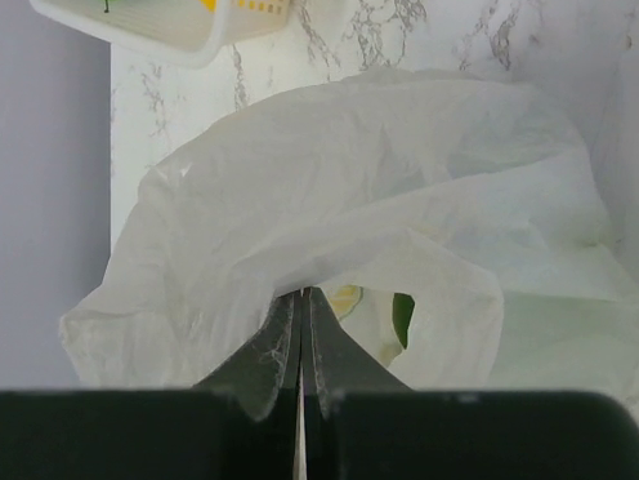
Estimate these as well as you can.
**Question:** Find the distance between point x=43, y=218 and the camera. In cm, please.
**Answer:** 70.9

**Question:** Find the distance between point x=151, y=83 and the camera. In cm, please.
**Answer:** 59.4

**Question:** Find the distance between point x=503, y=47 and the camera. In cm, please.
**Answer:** 32.9

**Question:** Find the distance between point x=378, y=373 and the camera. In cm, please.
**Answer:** 8.5

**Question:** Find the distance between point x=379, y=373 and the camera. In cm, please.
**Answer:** 8.5

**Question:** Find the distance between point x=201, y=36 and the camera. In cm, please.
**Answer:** 41.6

